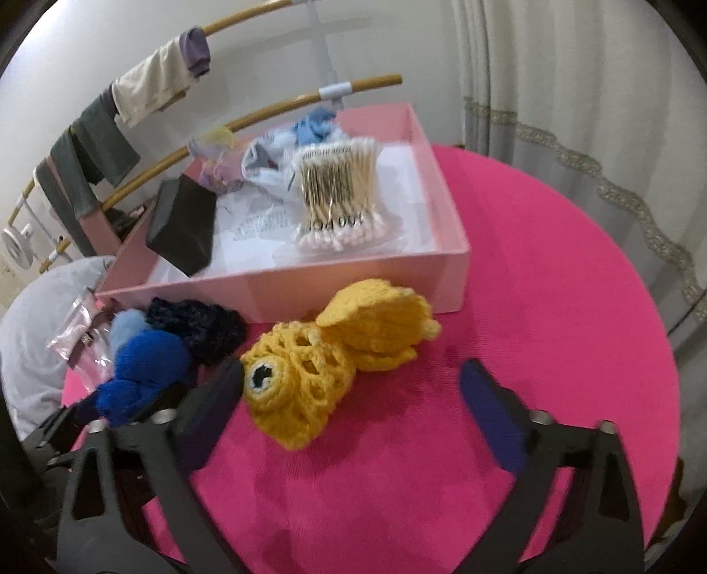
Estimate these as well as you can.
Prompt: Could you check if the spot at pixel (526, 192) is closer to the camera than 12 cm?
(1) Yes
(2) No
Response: 2

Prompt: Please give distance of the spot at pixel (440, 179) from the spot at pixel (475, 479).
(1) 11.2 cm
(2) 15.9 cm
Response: 2

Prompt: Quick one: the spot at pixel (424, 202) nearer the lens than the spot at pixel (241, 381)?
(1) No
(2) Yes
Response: 1

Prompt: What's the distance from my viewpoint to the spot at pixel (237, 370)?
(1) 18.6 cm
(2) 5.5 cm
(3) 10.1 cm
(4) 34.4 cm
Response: 3

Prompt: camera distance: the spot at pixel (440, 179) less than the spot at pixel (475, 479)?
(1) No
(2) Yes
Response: 1

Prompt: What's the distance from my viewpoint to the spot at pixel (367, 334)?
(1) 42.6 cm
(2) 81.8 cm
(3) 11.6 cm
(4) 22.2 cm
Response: 3

